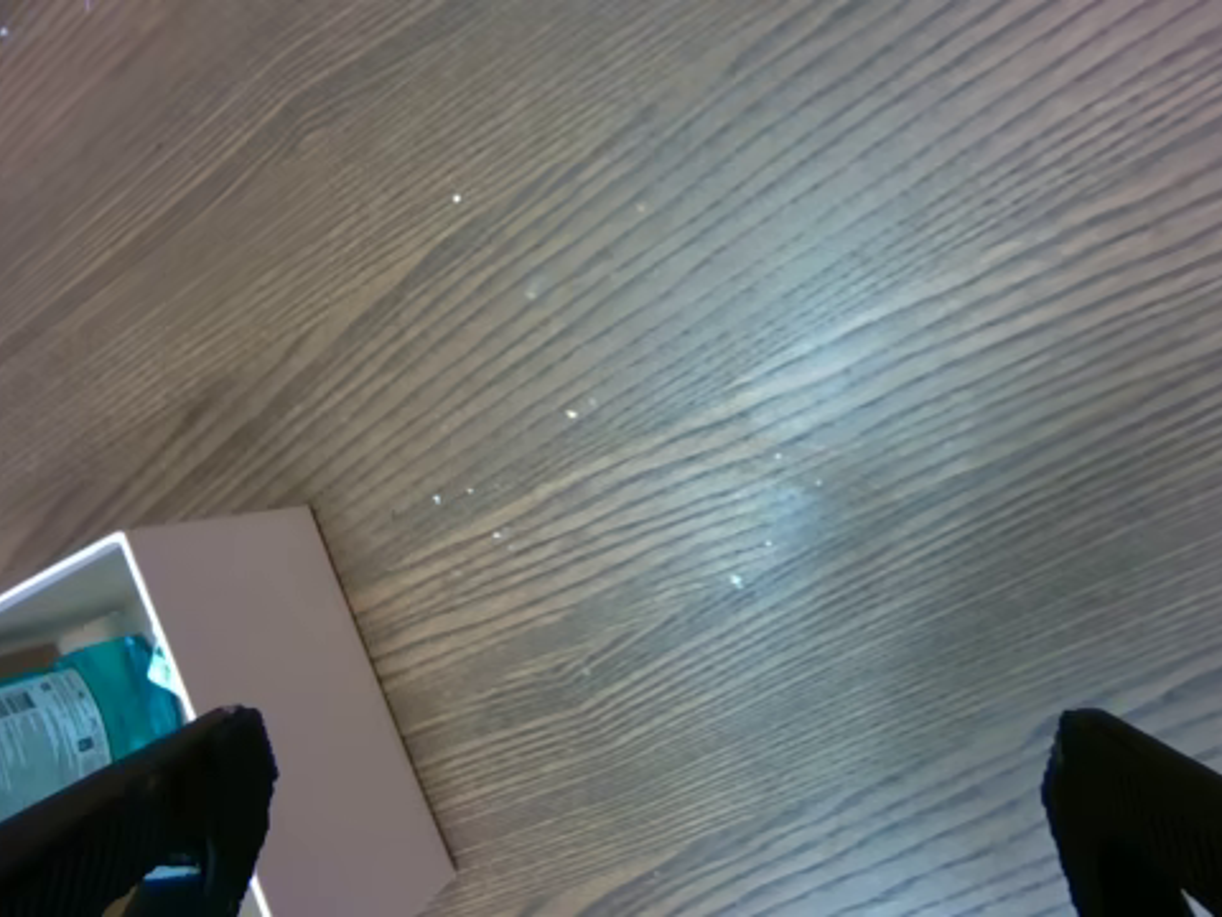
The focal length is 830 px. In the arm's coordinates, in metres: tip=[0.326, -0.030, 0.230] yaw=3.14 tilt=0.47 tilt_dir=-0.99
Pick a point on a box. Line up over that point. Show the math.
Box: pixel (222, 587)
Where the gripper would land: (813, 521)
Error right in the image ~ -0.224 m
Error up in the image ~ -0.028 m
Image right, in the arm's axes = (cos(yaw), sin(yaw)) = (cos(3.14), sin(3.14)) = (-1.000, 0.002)
Image up, in the arm's axes = (-sin(yaw), cos(yaw)) = (-0.002, -1.000)
Move = error right * image right + error up * image up = -0.224 * (-1.000, 0.002) + (-0.028) * (-0.002, -1.000) = (0.224, 0.028) m
Target = tip + move = (0.326, -0.030) + (0.224, 0.028) = (0.550, -0.002) m
Distance to move = sqrt(0.224**2 + 0.028**2) = 0.226 m
Lined up before the move (within 0.02 m)? 0.226 >= 0.02, so no
